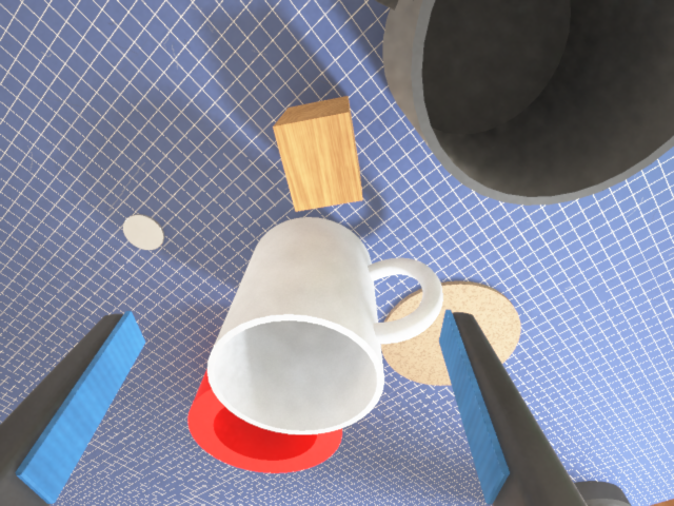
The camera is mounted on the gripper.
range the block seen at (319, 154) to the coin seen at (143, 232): 14 centimetres
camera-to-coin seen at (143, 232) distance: 23 centimetres
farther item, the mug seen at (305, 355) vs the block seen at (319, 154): The mug
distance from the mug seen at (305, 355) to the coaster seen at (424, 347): 10 centimetres
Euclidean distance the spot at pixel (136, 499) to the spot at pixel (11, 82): 44 centimetres
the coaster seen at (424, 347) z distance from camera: 28 centimetres
